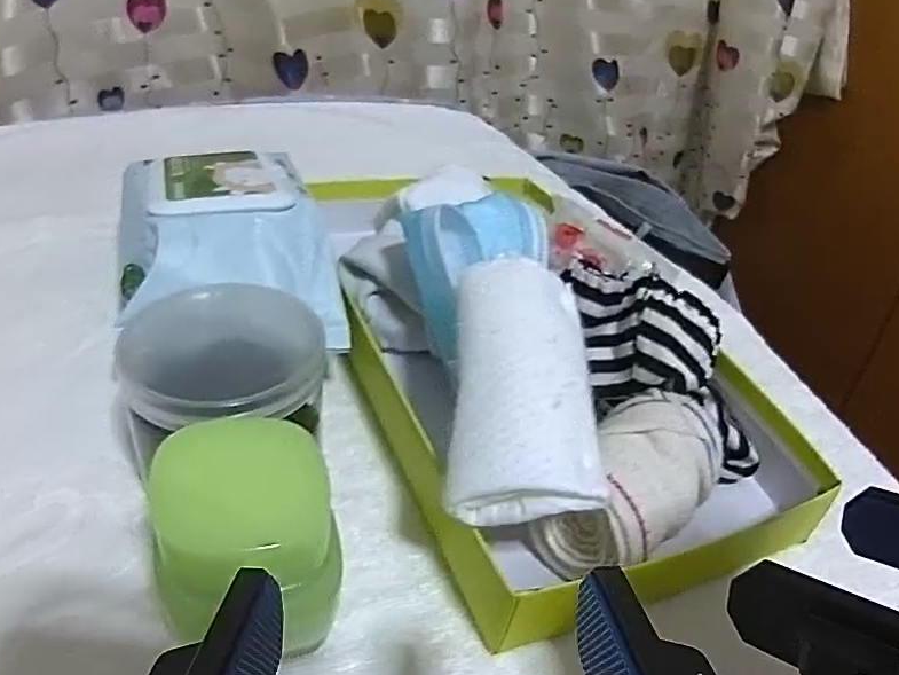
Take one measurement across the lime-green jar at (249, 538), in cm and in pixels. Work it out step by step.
Physical size ~ 4.8 cm
Endpoints: (151, 550), (337, 528)
Apparent size = sqrt((337 - 151)**2 + (550 - 528)**2) = 187 px
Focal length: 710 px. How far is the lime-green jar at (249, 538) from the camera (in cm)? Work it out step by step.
Depth = focal length * physical size / apparent size = 710 * 4.8 / 187 = 18.2 cm
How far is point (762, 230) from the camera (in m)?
1.070
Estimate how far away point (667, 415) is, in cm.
22.8
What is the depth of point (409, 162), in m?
0.518
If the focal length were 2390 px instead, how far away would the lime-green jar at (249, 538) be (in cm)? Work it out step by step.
Depth = focal length * physical size / apparent size = 2390 * 4.8 / 187 = 61.3 cm
